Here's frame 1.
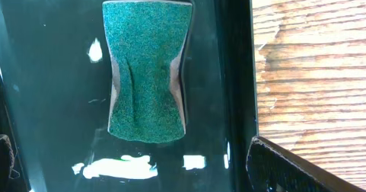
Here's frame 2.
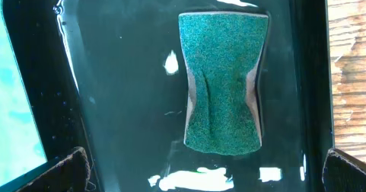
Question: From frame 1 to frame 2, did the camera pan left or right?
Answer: Left.

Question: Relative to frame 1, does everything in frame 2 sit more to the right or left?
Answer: Right.

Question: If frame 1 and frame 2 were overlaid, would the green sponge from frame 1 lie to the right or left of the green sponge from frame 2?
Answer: Left.

